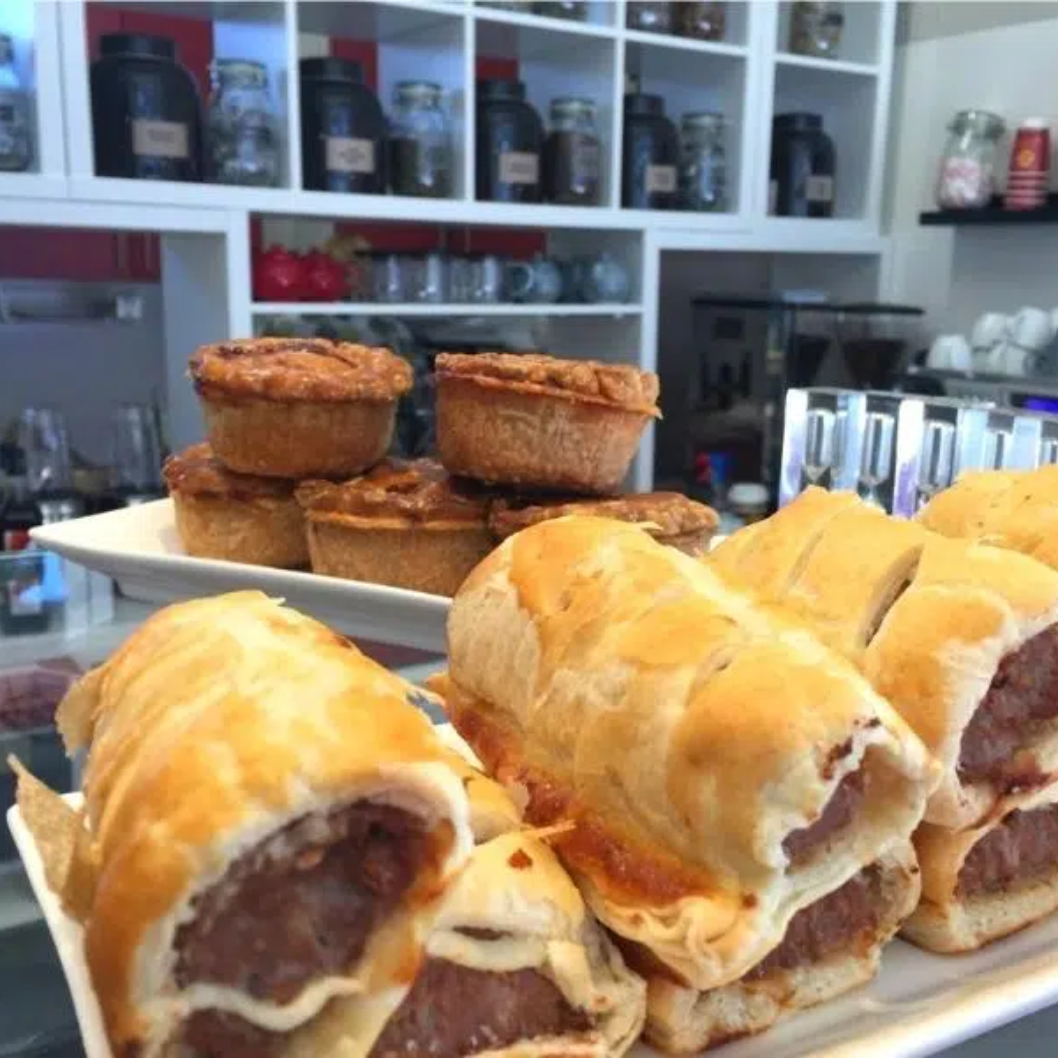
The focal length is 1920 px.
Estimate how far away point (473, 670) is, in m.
0.605
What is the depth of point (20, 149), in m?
1.053
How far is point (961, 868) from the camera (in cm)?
57.7
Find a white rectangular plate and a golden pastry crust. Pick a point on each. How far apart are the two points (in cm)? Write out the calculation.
White rectangular plate: at (189, 577), depth: about 77.0 cm
Golden pastry crust: at (623, 508), depth: about 73.1 cm
Offset in the image plane: about 17.5 cm
Depth offset = 77.0 - 73.1 = 3.9 cm
Straight-line distance = sqrt(offset in the image plane^2 + depth offset^2) = sqrt(17.5^2 + 3.9^2) = 17.9 cm
